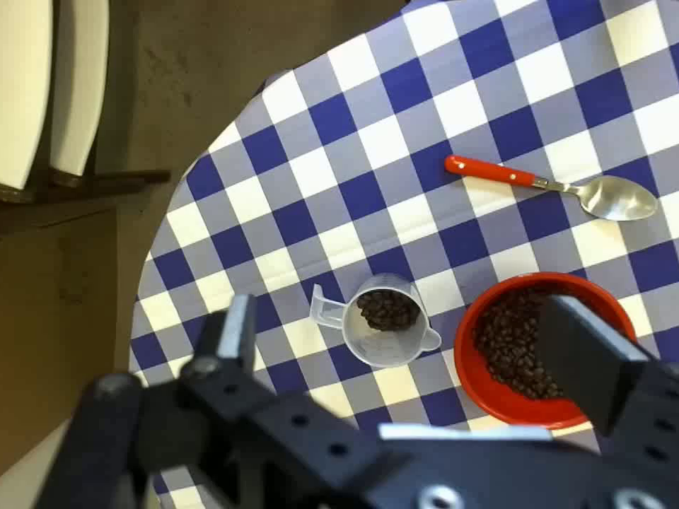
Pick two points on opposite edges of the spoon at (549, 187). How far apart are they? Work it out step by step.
Actual size: about 20.5 cm
Edges: (444, 168), (659, 207)
Size in pixels = sqrt((659 - 444)^2 + (207 - 168)^2) = 219 px
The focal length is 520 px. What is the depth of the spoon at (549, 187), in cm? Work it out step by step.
Distance = focal length * actual size / size in pixels = 520 * 20.5 / 219 = 48.7 cm
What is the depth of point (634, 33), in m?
0.479
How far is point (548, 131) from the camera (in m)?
0.513
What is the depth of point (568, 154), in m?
0.513
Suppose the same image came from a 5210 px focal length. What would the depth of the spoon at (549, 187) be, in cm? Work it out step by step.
Distance = focal length * actual size / size in pixels = 5210 * 20.5 / 219 = 487.7 cm
